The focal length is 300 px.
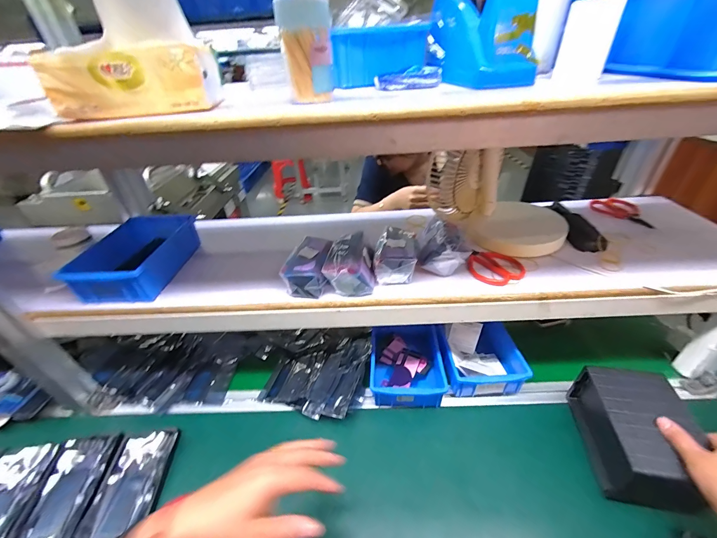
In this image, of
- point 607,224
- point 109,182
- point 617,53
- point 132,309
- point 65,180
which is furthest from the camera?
point 65,180

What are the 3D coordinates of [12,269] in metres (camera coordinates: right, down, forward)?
(-0.655, 0.001, 0.575)

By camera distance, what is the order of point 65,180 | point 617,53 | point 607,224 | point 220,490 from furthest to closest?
point 65,180, point 607,224, point 617,53, point 220,490

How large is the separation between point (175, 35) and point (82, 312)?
0.422m

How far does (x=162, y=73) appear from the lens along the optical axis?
26.9 cm

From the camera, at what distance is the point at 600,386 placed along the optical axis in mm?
466

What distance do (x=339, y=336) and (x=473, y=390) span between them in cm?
29.8

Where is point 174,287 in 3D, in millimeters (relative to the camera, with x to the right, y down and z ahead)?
(-307, 31, 507)

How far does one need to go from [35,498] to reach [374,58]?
2.597ft

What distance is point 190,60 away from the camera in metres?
0.273

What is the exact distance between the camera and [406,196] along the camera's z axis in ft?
2.804

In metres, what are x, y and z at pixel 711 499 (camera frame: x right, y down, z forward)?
(0.386, 0.251, 0.332)

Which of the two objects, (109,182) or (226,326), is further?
(109,182)

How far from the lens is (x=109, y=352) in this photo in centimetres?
64.3

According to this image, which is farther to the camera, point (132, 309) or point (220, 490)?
point (132, 309)

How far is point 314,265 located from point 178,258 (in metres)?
0.273

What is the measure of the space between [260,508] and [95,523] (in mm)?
345

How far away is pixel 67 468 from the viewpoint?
0.492 m

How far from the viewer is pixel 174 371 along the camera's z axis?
0.622m

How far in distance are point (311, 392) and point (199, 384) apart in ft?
0.793

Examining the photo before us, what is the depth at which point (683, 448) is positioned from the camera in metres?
0.375

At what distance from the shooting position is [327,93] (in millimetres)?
305
